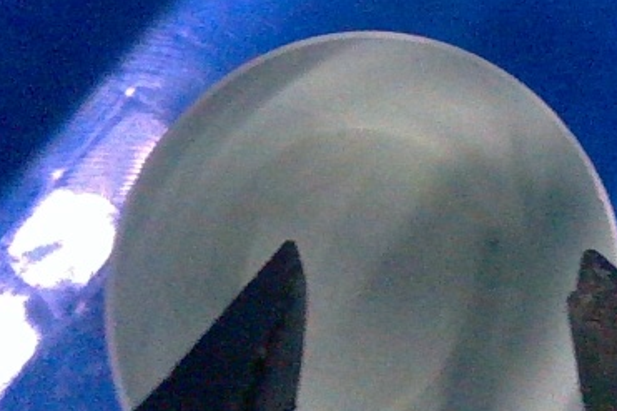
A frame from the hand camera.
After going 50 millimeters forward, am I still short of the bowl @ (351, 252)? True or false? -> True
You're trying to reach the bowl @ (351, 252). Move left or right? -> Left
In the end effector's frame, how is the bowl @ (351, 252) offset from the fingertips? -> 19 millimeters left / 61 millimeters down / 72 millimeters forward
